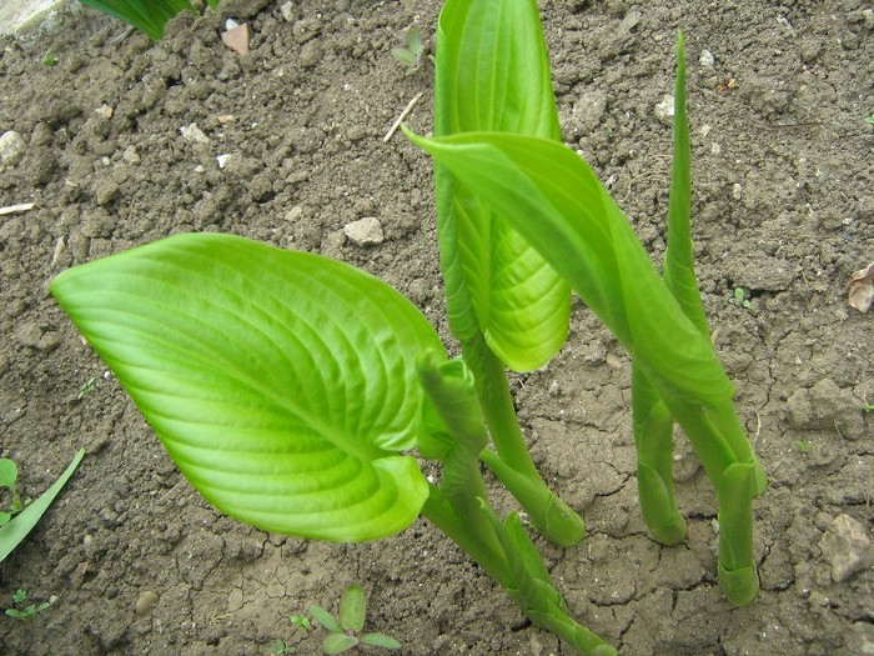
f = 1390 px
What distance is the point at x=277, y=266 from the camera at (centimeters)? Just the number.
56
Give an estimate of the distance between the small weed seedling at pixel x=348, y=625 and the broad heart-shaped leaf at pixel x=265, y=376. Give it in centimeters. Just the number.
19
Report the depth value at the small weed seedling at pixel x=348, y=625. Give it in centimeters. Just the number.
70
